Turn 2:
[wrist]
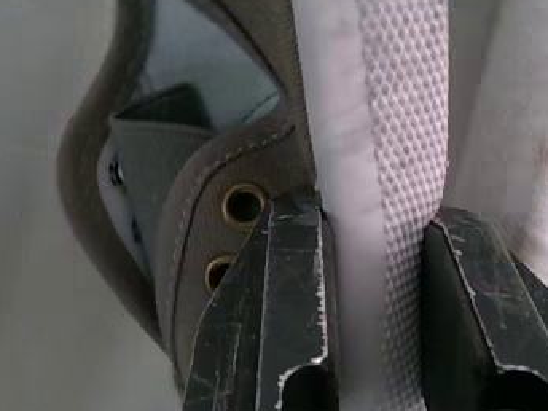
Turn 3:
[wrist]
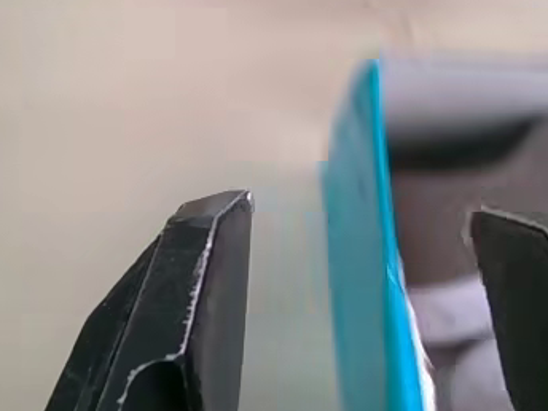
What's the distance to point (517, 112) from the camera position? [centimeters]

20.4

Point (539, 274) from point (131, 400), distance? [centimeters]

5.1

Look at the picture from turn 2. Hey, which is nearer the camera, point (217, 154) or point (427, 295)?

point (427, 295)

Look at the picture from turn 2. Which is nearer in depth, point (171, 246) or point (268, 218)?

point (268, 218)

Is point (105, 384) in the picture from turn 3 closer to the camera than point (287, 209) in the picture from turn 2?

Yes.

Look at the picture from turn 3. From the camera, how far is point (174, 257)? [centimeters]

7.5

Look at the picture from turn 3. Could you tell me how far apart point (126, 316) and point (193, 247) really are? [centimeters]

1.1

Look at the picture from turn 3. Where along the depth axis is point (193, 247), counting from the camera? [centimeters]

7.6

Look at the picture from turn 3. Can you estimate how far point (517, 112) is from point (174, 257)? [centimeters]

16.3

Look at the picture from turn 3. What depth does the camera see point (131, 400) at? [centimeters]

6.1

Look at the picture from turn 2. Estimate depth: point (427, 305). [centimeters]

8.5

